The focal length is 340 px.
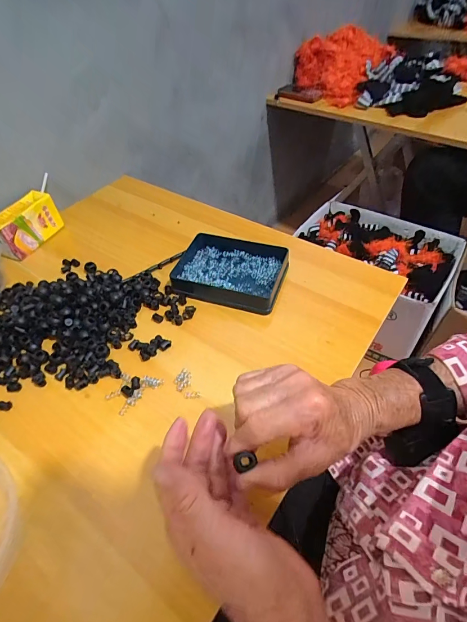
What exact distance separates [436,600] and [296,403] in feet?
0.477

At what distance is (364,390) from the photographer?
1.006 feet

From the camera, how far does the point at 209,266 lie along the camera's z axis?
0.519m

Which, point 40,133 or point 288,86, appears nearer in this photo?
point 40,133

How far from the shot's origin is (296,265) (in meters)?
0.521

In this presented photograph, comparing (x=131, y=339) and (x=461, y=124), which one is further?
(x=461, y=124)

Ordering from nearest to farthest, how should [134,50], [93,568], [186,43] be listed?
[93,568], [134,50], [186,43]

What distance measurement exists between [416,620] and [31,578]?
290 millimetres

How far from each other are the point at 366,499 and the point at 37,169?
67.5 cm

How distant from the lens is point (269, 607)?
18.6 centimetres

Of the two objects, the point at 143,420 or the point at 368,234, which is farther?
the point at 368,234

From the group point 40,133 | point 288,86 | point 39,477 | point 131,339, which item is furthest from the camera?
point 288,86

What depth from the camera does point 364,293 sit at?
18.91 inches

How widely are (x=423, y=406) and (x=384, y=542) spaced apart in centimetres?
11.8

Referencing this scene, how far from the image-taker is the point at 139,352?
42.6 centimetres

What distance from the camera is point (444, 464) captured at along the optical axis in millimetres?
264

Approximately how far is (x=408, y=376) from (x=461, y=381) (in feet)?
0.149

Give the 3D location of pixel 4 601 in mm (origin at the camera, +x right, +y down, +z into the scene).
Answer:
(-182, 231, 274)

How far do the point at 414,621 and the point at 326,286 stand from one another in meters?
0.359

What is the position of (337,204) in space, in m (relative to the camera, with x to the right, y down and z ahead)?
(0.316, -0.323, 1.043)

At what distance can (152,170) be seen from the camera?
2.940 feet

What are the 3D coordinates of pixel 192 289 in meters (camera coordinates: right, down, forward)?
(-0.057, -0.029, 0.472)

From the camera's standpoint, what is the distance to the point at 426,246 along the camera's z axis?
918mm
